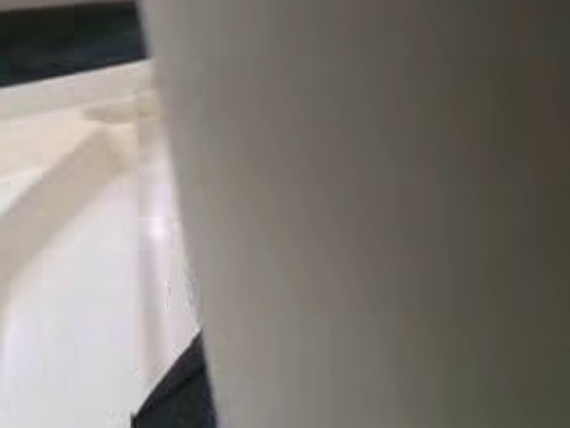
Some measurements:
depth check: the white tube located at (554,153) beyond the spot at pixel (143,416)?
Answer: No
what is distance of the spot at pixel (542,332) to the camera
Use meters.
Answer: Approx. 0.048 meters
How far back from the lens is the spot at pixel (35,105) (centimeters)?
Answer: Approx. 48.4 centimeters
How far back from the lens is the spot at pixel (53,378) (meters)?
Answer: Approx. 0.324 meters
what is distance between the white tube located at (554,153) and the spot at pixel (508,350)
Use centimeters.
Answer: Approx. 1.4 centimeters
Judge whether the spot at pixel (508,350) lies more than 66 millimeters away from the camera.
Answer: No
